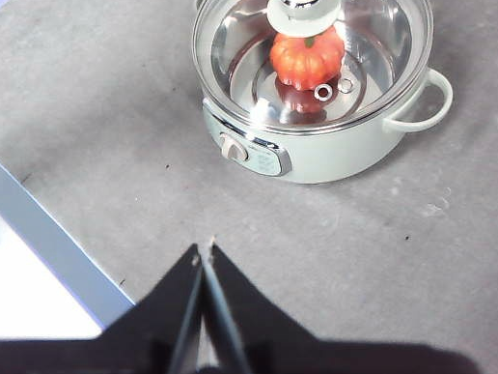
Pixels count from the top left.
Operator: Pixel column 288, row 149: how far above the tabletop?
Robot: 4.3 inches
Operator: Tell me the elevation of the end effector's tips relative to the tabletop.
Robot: 14.5 inches
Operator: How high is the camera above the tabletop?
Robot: 19.5 inches
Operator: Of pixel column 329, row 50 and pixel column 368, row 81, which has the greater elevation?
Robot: pixel column 329, row 50
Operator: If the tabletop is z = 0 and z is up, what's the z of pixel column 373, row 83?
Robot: 1.5 inches
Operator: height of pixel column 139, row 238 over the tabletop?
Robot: 0.0 inches
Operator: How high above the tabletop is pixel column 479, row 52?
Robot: 0.0 inches
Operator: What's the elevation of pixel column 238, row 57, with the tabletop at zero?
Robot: 2.3 inches
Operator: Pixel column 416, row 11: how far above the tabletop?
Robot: 5.4 inches
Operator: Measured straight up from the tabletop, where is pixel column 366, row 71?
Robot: 1.6 inches
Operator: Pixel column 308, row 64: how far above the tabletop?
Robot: 3.9 inches
